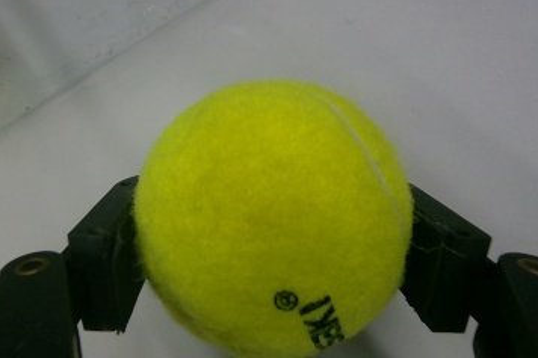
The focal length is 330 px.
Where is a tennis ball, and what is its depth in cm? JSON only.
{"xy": [272, 200], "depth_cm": 6.0}
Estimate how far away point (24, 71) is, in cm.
16.4
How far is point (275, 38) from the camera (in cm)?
15.3
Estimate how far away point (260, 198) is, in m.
0.060
